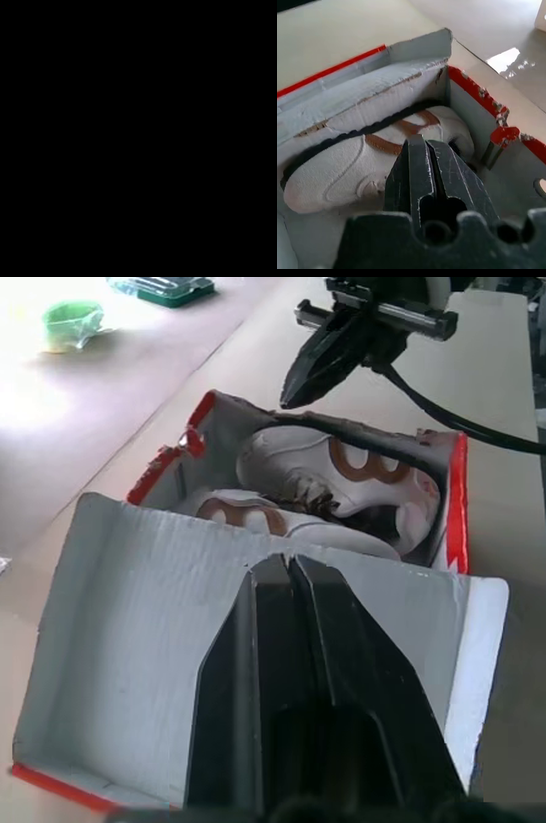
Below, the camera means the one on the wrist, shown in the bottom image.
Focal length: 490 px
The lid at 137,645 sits 9.7 inches from the camera.
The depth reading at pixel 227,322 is 25.5 inches.
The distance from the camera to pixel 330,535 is 11.0 inches.
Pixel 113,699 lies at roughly 9.6 inches from the camera.
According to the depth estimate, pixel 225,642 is 2.9 inches from the camera.
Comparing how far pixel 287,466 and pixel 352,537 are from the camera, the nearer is pixel 352,537.
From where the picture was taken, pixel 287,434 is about 13.9 inches away.
